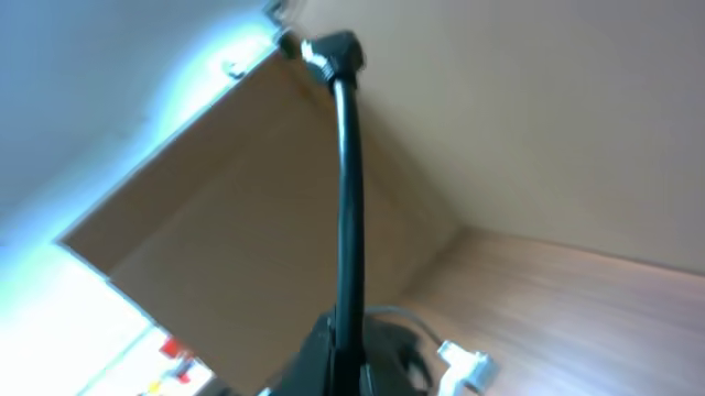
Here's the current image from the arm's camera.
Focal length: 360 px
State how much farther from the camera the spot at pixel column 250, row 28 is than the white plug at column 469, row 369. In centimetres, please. 170.9 centimeters.
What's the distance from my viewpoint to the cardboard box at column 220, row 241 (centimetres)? 90.1 centimeters.
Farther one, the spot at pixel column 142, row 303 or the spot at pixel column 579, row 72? The spot at pixel column 142, row 303.
